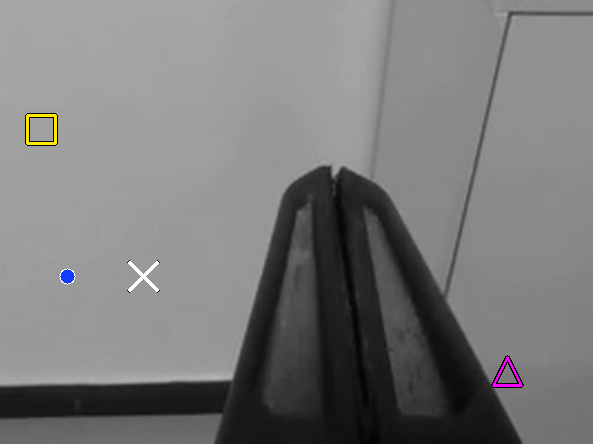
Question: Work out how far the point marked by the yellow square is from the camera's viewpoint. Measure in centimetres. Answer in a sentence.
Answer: Its depth is about 81 centimetres.

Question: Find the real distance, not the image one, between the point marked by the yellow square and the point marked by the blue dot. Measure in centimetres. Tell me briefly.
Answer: Approximately 23 centimetres.

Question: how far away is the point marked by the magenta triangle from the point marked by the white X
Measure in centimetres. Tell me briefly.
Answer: Looks like 50 centimetres.

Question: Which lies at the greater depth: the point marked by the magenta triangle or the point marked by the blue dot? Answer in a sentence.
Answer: The point marked by the blue dot is the more distant one.

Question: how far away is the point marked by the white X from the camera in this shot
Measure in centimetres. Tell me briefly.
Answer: Close to 96 centimetres.

